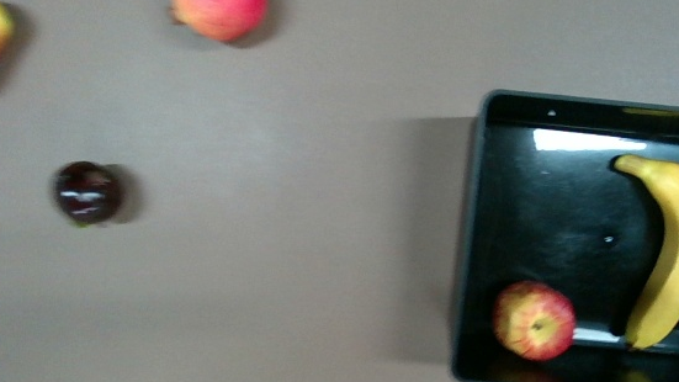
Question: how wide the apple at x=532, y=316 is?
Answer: About 7.1 cm across.

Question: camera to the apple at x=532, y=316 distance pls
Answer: The camera is 42.9 cm from the apple at x=532, y=316.

